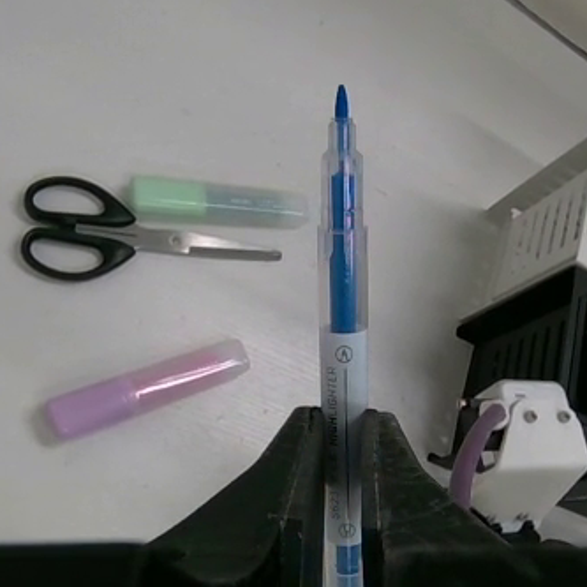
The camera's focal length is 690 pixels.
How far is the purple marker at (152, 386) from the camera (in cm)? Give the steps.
Real span ~ 12.0 cm
Opposite edges: (45, 425), (245, 354)
Span in pixels = sqrt((245 - 45)**2 + (425 - 354)**2) = 212 px
Depth = focal length * real span / span in pixels = 690 * 12.0 / 212 = 39.1 cm
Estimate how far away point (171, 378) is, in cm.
39.7
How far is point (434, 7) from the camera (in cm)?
60.5
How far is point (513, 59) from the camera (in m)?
0.636
